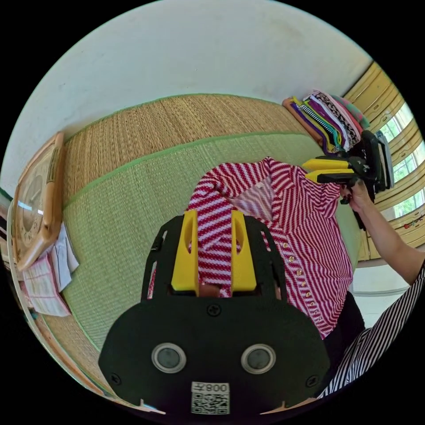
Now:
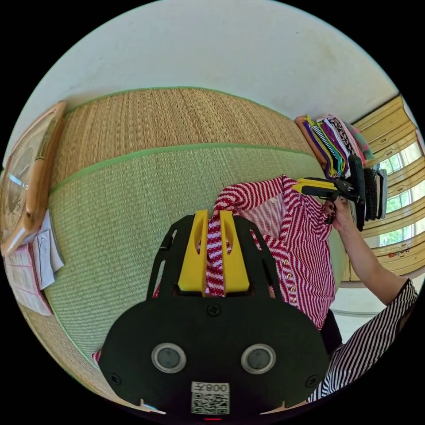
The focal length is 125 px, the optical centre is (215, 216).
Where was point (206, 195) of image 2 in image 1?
[192, 187]
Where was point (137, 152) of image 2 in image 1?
[129, 162]
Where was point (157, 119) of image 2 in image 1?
[144, 132]
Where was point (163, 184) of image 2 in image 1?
[153, 184]
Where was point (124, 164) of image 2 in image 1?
[121, 174]
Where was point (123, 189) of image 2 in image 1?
[122, 194]
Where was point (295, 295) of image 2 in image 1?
[304, 279]
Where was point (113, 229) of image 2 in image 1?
[117, 227]
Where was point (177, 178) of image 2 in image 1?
[165, 177]
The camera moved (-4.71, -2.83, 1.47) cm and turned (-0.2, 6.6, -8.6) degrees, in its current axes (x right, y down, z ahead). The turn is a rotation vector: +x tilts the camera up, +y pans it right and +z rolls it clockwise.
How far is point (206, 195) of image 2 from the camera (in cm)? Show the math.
Same point in image 1: (192, 187)
Lens distortion: small
Corrected for the turn = (192, 187) rotated by (0.2, -6.6, 8.6) degrees = (182, 181)
Parallax in x = 182 − 206 = -24 px
Pixels from centre = 182 − 215 = -33 px
Depth = (focal length × move right − pixels from centre × move ahead) ÷ parallax = (125 × (-4.71) − (-33) × 1.47) ÷ (-24) = (-588.75 − (-48.51)) ÷ (-24) = -540.24 ÷ (-24) = 22.5 cm
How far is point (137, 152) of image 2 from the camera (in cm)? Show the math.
Same point in image 1: (129, 162)
Lens distortion: too large to triangulate
Estimated depth ≈ 17.8 cm
